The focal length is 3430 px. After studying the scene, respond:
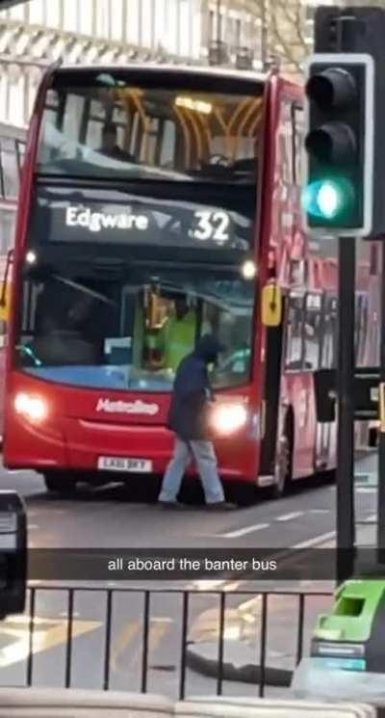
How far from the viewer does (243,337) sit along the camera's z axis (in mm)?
33298

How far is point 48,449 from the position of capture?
33880 millimetres

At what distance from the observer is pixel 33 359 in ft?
111

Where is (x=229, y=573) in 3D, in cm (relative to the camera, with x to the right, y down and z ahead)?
(28, 160, 2555)

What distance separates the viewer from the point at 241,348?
109 feet

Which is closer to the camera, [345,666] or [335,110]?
[345,666]

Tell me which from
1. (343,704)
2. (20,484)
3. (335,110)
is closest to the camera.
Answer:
(343,704)

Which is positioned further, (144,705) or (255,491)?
(255,491)

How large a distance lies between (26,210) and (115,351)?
1658 millimetres

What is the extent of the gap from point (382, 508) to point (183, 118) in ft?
70.5

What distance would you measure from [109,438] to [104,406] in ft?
1.05

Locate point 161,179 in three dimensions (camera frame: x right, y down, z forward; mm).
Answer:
(-306, -1752, 33602)

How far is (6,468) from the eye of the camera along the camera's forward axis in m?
35.1

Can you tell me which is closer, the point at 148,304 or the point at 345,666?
the point at 345,666

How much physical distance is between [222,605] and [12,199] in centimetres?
2664

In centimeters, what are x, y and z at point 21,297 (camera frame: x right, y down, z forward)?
(-167, -60, 3360)

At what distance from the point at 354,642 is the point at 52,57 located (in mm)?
50632

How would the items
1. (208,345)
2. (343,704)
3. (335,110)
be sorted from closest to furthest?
(343,704)
(335,110)
(208,345)

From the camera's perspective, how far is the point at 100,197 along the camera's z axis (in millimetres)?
33501

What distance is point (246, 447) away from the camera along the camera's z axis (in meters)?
33.3

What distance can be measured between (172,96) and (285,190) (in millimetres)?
1448

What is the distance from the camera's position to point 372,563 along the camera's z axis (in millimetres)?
14623

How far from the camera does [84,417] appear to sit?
33.7 metres
